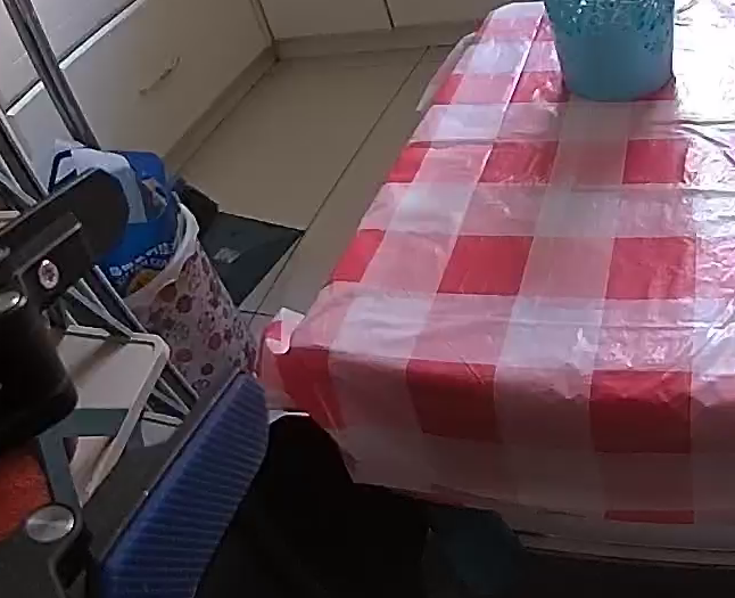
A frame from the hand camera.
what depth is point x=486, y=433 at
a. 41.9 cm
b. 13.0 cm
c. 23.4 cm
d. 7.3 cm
a.
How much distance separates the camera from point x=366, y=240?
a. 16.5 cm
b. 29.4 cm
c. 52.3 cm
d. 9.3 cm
c.
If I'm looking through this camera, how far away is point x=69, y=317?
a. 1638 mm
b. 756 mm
b.
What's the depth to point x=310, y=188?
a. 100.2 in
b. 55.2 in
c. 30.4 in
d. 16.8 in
b.
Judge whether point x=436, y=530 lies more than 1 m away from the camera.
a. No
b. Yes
a.
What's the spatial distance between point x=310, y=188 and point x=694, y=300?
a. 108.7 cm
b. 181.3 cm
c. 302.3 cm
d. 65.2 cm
a.
